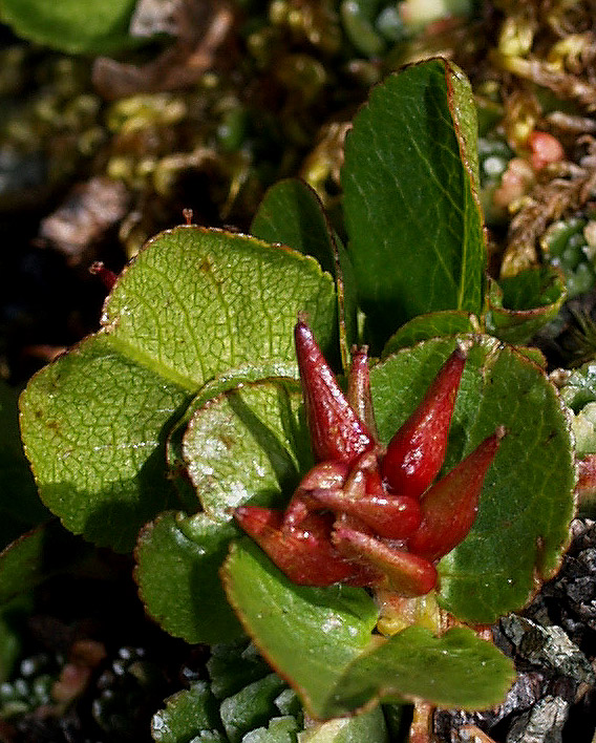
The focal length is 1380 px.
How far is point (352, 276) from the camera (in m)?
0.073
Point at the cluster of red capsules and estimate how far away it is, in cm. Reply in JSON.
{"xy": [371, 486], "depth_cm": 5.9}
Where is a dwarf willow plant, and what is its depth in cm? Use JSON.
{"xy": [248, 427], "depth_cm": 6.3}
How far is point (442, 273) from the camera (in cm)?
7.0
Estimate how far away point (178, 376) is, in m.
0.067
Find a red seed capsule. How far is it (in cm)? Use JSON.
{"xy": [424, 433], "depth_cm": 5.9}
